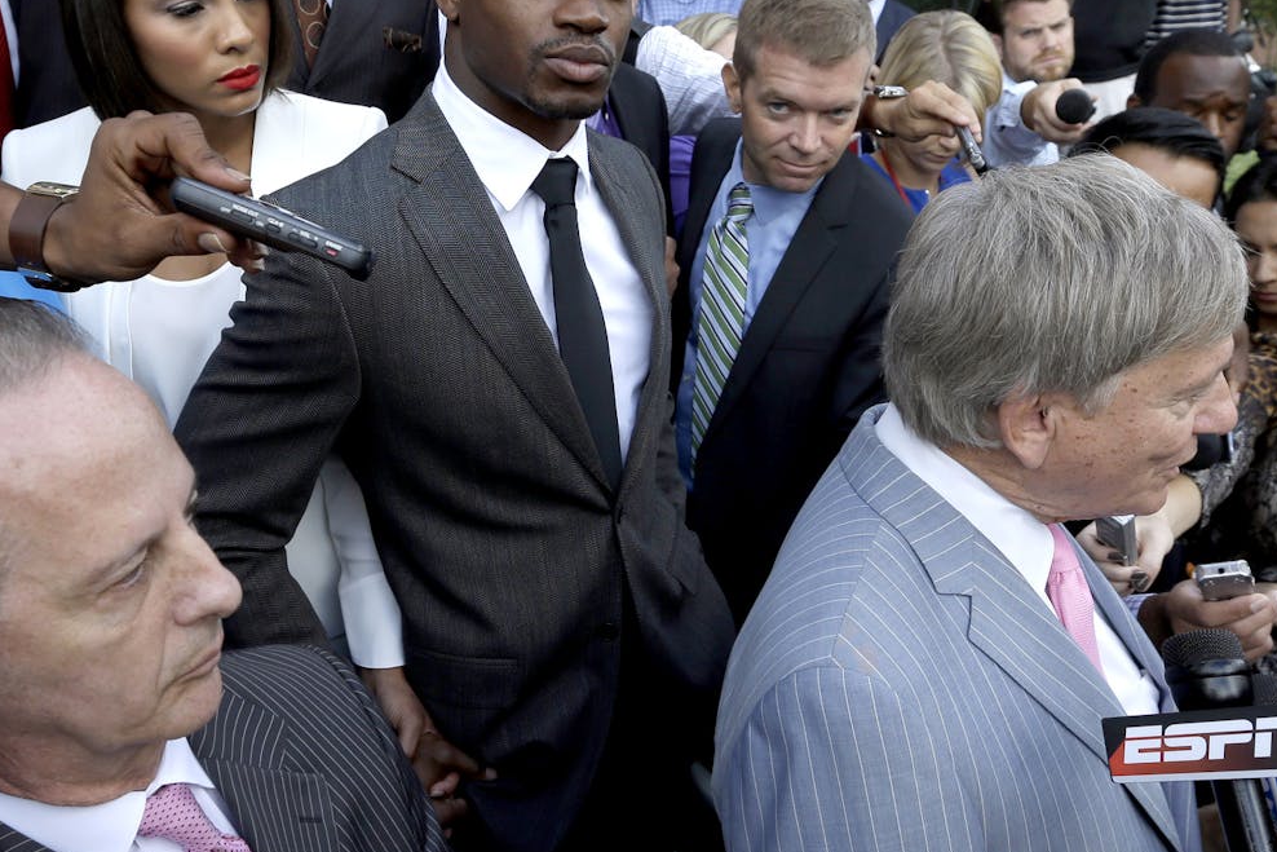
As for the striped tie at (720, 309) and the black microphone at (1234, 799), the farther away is the striped tie.
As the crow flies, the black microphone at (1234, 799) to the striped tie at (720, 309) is 0.85 m.
